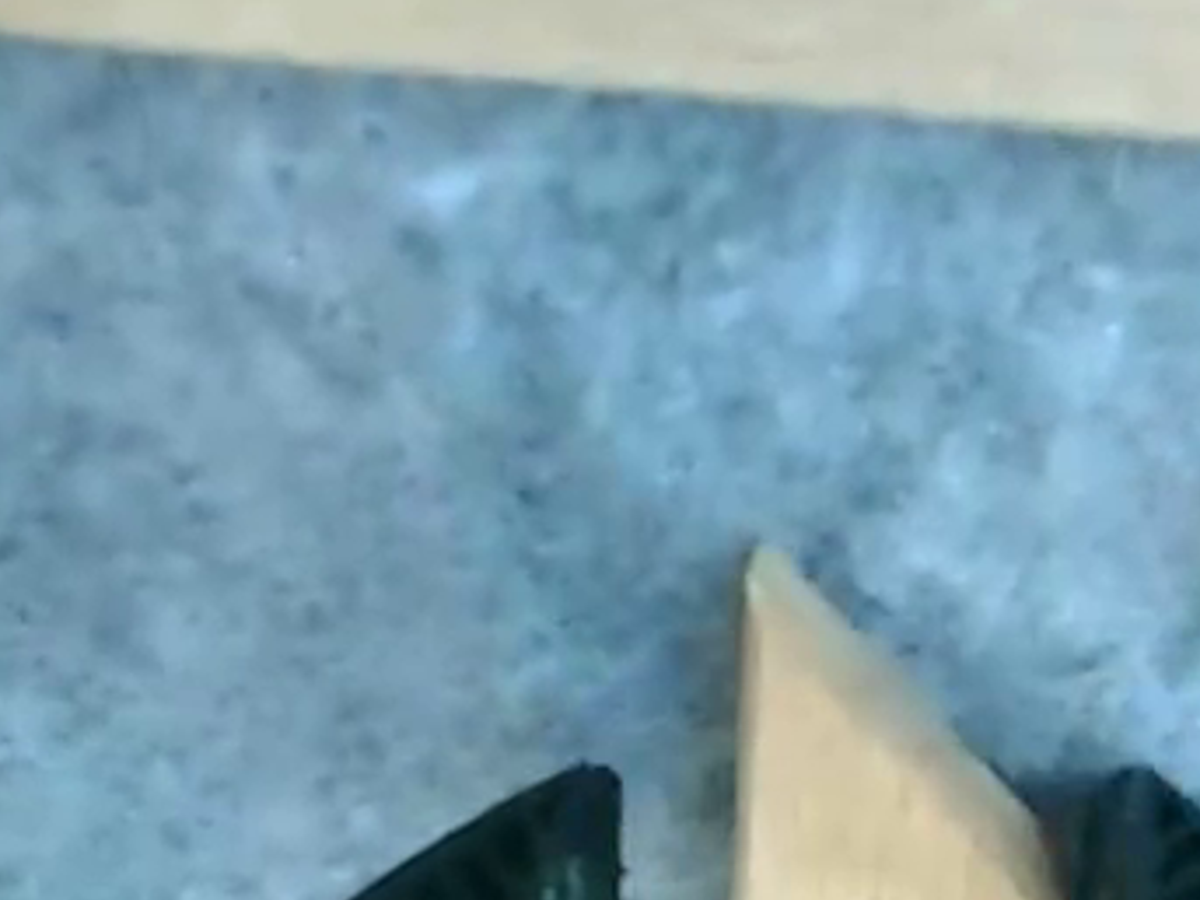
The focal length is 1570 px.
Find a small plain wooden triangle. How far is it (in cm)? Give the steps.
Location: (893, 870)
Edges: (738, 824), (1038, 836)
Apparent span = √((1038 - 738)² + (836 - 824)²) = 300 px
True span ≈ 2.2 cm
Depth = focal length · true span / apparent span = 1570 · 2.2 / 300 = 11.5 cm
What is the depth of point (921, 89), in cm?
8.6
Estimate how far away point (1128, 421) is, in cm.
10.3
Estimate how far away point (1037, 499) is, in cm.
10.6
